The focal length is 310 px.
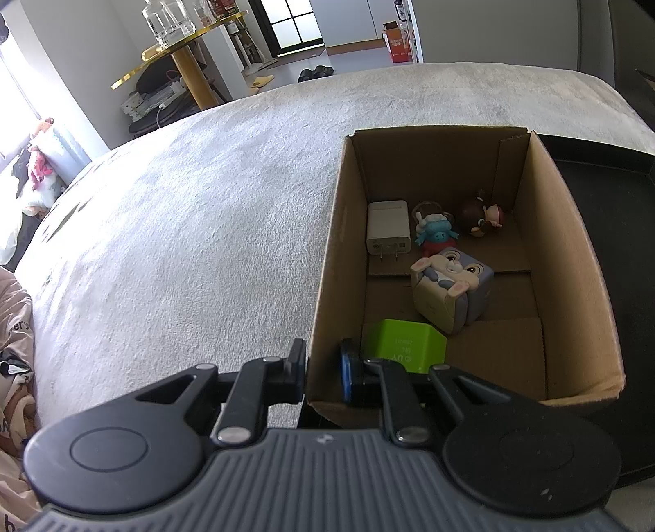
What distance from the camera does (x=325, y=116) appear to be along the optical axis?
1.481 feet

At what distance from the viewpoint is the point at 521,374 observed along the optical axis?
0.514ft

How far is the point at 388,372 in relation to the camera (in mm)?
90

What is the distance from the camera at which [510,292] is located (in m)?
0.189

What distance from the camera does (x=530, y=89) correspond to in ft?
1.190

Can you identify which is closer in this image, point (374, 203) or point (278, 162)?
point (374, 203)

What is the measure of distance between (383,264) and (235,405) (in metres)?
0.179

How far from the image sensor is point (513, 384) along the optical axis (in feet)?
0.511

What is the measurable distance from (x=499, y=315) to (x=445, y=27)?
55.62 inches

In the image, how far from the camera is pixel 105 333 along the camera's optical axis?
1.014 feet

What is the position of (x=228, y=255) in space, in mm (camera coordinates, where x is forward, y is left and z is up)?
(307, 100, 19)

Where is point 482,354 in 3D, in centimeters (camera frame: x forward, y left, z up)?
(17.1, -10.1, -5.2)

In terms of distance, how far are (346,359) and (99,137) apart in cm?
161.8

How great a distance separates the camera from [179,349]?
0.259 meters

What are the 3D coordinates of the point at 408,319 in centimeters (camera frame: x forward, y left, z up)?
(20.0, -5.7, -3.1)

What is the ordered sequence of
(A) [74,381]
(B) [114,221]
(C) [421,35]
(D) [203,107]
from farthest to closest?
(C) [421,35] > (D) [203,107] > (B) [114,221] > (A) [74,381]

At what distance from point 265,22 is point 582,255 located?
319.5 cm

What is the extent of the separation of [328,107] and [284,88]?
0.208 metres

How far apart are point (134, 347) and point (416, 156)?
1.086 feet

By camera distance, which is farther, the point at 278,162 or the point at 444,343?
the point at 278,162

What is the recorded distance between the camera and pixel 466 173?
0.671 feet

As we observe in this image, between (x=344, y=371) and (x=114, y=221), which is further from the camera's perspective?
(x=114, y=221)

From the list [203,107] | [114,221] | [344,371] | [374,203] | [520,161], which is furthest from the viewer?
[203,107]
